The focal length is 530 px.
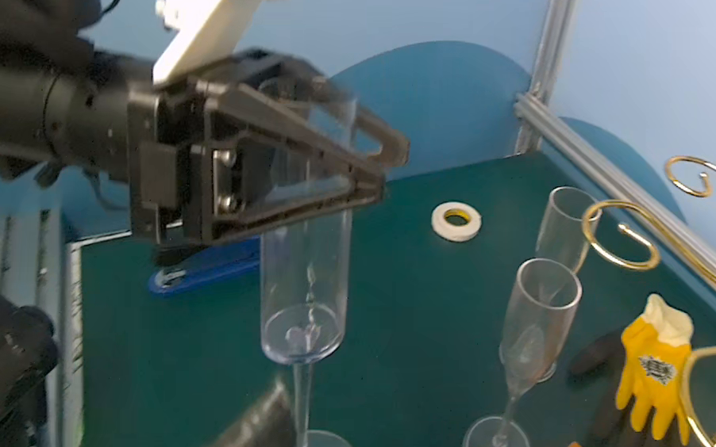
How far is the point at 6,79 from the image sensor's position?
30.5 centimetres

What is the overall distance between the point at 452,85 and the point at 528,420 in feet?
1.72

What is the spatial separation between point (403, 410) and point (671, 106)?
0.54 meters

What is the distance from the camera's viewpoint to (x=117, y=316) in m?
0.69

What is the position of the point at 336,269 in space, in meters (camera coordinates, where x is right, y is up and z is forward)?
(-0.008, -0.021, 0.319)

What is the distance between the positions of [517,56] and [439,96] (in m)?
0.17

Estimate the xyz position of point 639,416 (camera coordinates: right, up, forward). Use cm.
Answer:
(29.6, -19.5, 55.2)

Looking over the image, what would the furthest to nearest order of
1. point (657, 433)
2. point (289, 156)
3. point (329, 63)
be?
point (329, 63) → point (657, 433) → point (289, 156)

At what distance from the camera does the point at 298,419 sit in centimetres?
49.1

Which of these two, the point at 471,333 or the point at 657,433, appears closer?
the point at 657,433

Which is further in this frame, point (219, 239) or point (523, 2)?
point (523, 2)

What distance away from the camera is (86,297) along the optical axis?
0.71m

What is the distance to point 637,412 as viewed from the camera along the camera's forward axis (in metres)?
0.56

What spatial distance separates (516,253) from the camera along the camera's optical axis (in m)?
0.78

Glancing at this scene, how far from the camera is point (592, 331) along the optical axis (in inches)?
26.42

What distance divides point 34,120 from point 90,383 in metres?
0.38

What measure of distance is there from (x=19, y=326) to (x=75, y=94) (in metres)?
0.25

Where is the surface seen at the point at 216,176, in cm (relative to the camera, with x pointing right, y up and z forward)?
(-5.7, 2.2, 26.2)

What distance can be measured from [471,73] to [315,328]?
67.9cm

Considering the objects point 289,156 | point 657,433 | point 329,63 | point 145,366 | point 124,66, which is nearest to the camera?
point 289,156

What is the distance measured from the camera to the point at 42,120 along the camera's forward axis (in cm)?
30.5

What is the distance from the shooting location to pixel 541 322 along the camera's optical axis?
1.397 ft

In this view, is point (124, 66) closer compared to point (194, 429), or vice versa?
point (124, 66)
